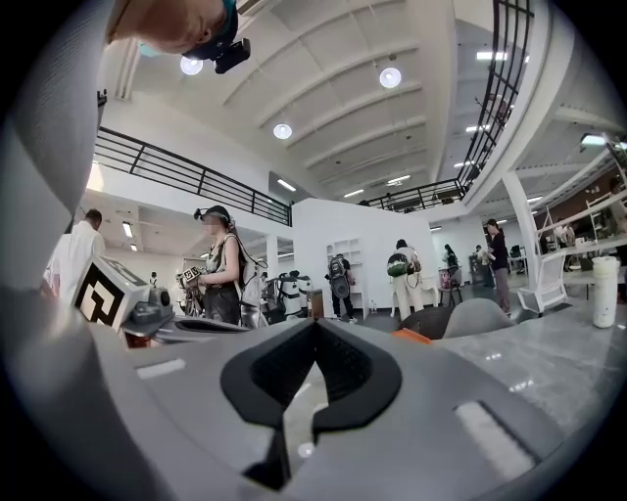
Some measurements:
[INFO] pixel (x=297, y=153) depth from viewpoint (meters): 5.65
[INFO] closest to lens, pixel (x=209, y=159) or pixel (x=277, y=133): pixel (x=209, y=159)
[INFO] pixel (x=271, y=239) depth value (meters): 4.19
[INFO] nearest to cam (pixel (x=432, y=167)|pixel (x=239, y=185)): pixel (x=239, y=185)
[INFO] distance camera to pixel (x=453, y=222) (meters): 4.24
